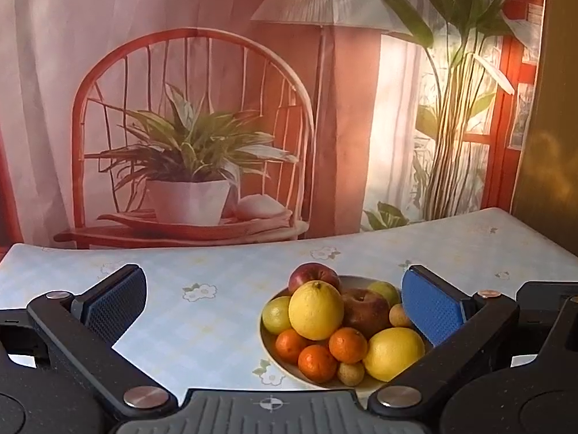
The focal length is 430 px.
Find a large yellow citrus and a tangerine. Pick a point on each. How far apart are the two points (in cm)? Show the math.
Large yellow citrus: at (317, 305), depth ≈ 39.4 cm
Tangerine: at (345, 343), depth ≈ 38.2 cm
Difference in the image plane ≈ 4.5 cm
Depth difference = 39.4 - 38.2 = 1.2 cm
Total distance = √(difference in the image plane² + depth difference²) = √(4.5² + 1.2²) = 4.7 cm
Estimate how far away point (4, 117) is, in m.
0.603
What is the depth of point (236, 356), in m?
0.432
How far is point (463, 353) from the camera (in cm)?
7.2
